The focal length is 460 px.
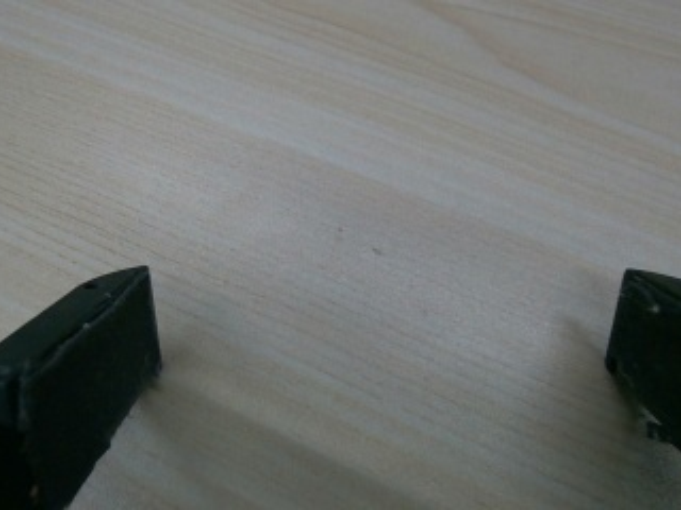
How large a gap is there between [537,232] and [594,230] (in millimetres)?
14

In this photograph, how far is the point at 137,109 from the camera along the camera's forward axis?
0.13 metres

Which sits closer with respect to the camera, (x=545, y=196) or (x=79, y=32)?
(x=545, y=196)

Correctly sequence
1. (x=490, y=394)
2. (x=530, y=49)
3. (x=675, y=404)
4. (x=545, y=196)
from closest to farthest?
1. (x=675, y=404)
2. (x=490, y=394)
3. (x=545, y=196)
4. (x=530, y=49)

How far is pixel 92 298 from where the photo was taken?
0.07 metres

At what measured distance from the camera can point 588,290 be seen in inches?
4.21

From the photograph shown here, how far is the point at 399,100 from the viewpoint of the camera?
13.2 centimetres

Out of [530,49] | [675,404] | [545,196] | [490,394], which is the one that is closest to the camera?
[675,404]

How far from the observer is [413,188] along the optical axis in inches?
4.69

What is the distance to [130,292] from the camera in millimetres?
76

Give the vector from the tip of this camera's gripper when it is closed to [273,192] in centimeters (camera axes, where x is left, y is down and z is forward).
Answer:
(2.6, -2.5, 0.6)

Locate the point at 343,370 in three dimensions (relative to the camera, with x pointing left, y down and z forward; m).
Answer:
(-0.001, 0.025, 0.099)

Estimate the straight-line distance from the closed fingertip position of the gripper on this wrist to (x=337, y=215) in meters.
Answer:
0.02

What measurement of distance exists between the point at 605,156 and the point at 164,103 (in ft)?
0.40

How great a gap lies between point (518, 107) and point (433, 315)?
68mm

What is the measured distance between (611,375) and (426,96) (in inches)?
3.38

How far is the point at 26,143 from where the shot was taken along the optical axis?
0.412 feet

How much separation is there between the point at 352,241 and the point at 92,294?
0.192ft

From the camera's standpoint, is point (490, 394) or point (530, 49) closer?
point (490, 394)

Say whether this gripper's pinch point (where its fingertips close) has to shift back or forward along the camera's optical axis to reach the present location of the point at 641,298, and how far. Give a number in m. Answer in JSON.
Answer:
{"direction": "back", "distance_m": 0.034}

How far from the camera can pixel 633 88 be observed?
0.440ft

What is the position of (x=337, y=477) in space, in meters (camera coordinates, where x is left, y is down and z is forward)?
(0.001, 0.044, 0.090)

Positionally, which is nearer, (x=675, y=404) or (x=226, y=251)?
(x=675, y=404)

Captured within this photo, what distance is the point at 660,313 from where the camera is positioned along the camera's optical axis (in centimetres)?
7.4

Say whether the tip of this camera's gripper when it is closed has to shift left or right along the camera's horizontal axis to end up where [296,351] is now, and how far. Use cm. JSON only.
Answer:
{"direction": "left", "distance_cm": 1.8}

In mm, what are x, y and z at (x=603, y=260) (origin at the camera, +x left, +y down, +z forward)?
(-63, 1, 110)
